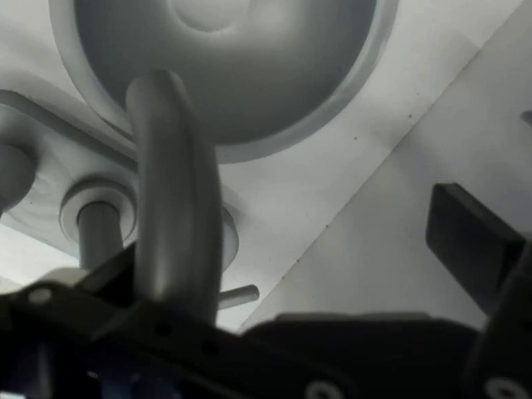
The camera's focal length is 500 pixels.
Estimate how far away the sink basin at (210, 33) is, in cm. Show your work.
True size ≈ 16.5 cm
Endpoints: (54, 33), (388, 33)
Size in the image = 388 - 54 = 334 px
Distance from the camera = focal length · true size / size in the image = 500 · 16.5 / 334 = 24.7 cm
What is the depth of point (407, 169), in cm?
27.0
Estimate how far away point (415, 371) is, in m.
0.09
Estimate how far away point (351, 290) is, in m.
0.26
